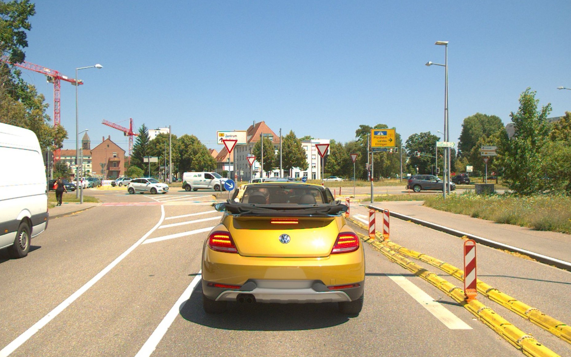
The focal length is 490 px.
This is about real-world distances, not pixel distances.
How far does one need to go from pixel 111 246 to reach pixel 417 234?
8.06m

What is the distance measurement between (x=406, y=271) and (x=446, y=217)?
34.0 feet

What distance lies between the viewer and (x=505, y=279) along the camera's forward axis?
759cm

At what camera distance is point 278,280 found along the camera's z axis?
469 centimetres

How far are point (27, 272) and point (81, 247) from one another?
2.98 metres

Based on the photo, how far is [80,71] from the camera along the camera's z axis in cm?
3841

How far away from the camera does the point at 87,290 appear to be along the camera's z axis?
6.89m

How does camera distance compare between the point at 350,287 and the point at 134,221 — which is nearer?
the point at 350,287

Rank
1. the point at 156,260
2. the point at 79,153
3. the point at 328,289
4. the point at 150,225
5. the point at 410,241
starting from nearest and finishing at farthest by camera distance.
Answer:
the point at 328,289 < the point at 156,260 < the point at 410,241 < the point at 150,225 < the point at 79,153

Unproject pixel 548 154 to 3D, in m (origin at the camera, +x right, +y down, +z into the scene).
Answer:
(15.91, -1.38, 29.69)

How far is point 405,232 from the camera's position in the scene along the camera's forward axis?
14318 millimetres

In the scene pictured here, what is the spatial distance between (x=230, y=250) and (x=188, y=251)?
5.34 m

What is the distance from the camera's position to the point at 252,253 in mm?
4913

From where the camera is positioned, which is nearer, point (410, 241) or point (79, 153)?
point (410, 241)

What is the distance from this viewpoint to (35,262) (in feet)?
31.3

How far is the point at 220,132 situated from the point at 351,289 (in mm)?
25955

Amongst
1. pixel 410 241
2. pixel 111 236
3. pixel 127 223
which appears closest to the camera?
pixel 410 241

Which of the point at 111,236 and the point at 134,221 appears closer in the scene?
the point at 111,236

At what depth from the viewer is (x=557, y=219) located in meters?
13.3

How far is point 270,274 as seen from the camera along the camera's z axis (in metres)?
4.76

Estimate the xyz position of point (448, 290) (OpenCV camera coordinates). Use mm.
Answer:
(2213, 1452, 6714)

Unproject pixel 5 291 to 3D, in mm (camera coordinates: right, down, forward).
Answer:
(-3998, 1533, 7099)

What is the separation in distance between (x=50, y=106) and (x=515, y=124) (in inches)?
1390
